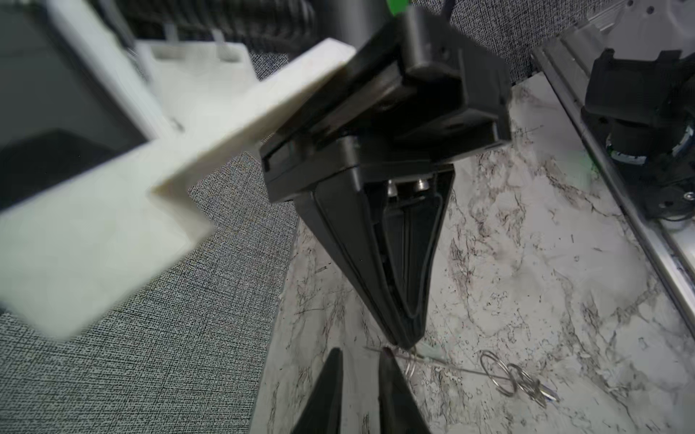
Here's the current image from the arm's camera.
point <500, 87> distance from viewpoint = 8 cm
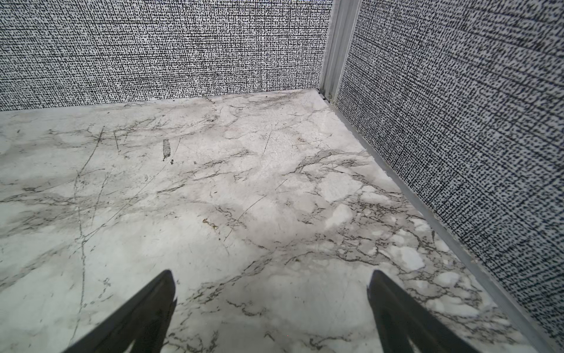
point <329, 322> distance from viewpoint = 15 cm
